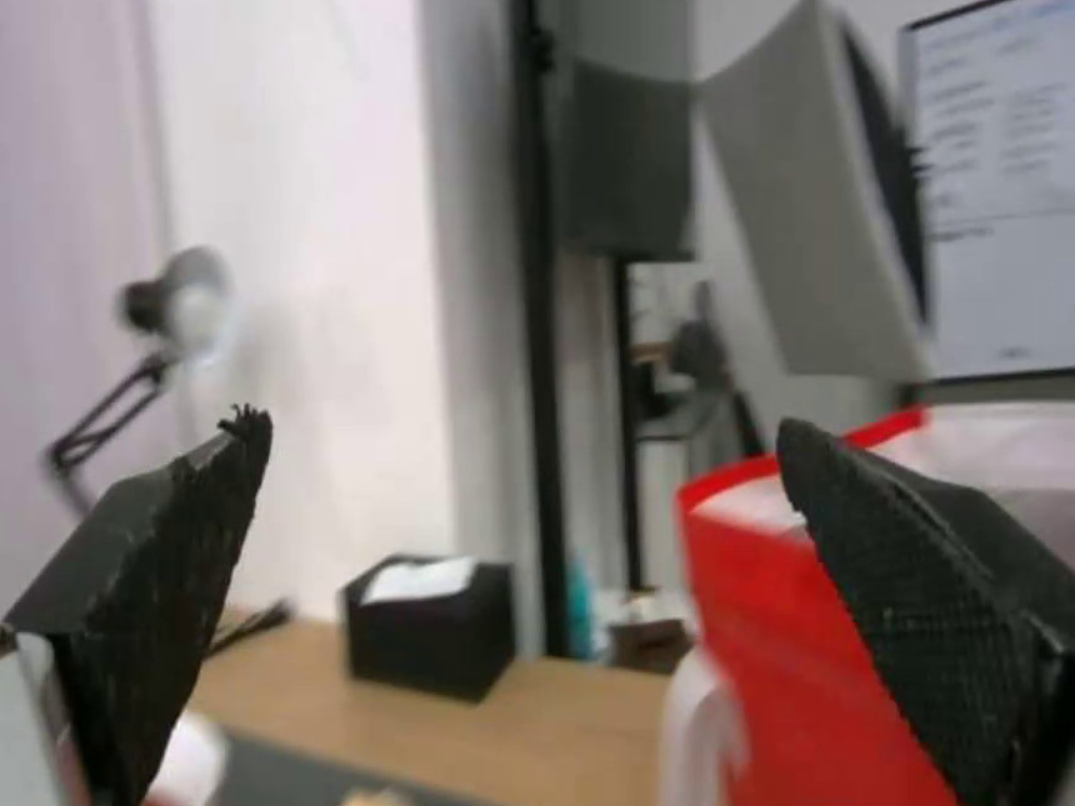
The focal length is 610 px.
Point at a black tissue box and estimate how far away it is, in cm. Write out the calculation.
Position in the image: (431, 621)
Endpoints: (343, 624), (514, 631)
Span in the image = √((514 - 343)² + (631 - 624)²) = 171 px
Physical span ≈ 21.9 cm
Depth = focal length · physical span / span in the image = 610 · 21.9 / 171 = 78.1 cm
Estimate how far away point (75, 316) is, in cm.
101.3
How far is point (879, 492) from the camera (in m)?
0.09
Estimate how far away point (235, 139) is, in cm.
94.4
